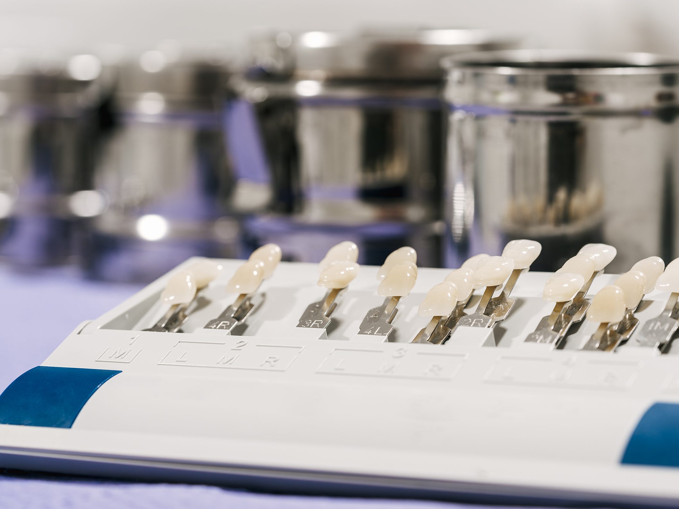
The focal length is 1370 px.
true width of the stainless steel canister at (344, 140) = 4 inches
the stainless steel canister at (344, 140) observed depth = 23 inches
